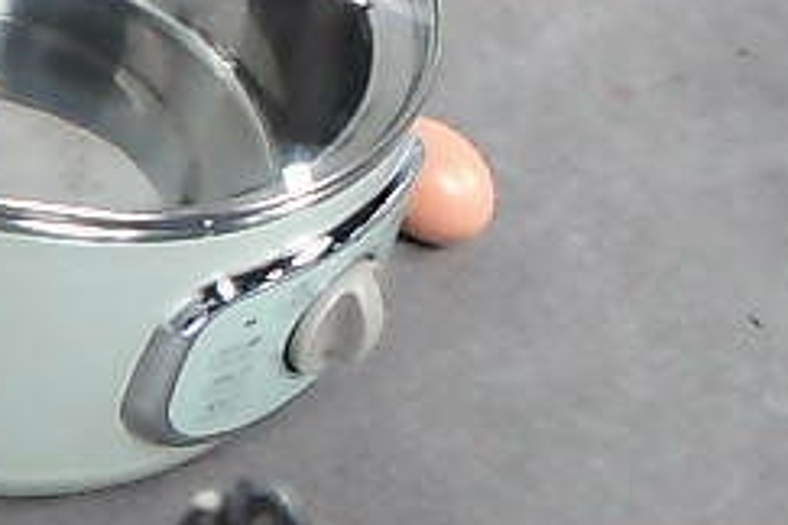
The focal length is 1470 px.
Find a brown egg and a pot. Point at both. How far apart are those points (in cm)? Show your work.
Brown egg: pixel (455, 183), depth ≈ 55.6 cm
Pot: pixel (1, 66), depth ≈ 53.1 cm
Gap across the image ≈ 17.2 cm
Depth gap = 55.6 − 53.1 = 2.5 cm
Distance = √(gap across the image² + depth gap²) = √(17.2² + 2.5²) = 17.4 cm
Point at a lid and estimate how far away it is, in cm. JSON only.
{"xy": [196, 11], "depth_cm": 52.0}
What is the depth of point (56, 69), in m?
0.532
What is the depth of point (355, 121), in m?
0.419
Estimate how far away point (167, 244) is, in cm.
35.6
